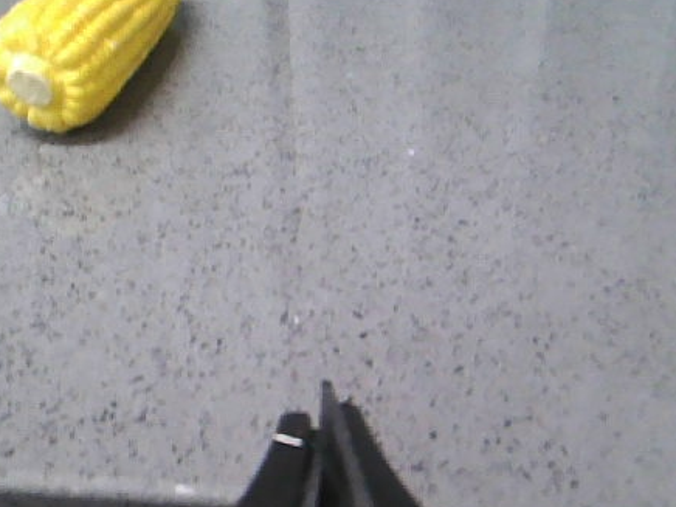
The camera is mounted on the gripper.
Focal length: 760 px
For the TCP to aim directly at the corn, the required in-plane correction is 0.10 metres to the left and 0.04 metres up.
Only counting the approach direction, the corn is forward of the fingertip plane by 0.20 metres.
